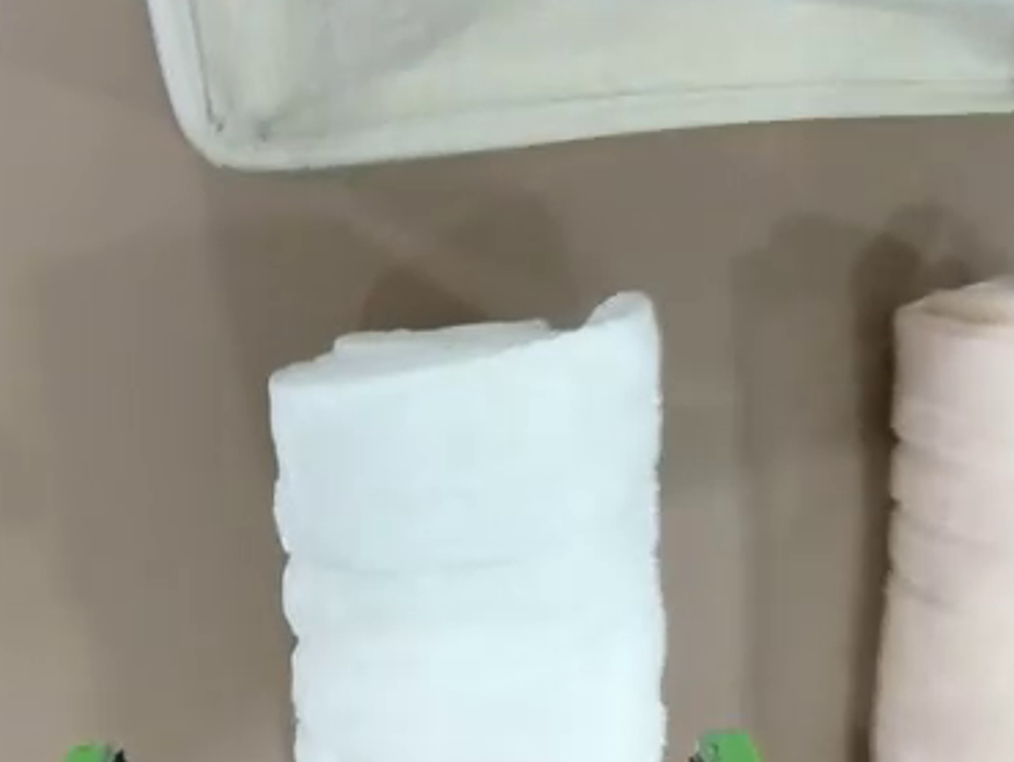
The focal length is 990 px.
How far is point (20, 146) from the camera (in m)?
0.209
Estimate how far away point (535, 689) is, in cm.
18.1
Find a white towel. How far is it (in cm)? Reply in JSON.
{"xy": [467, 492], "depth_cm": 17.3}
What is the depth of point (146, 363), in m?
0.223
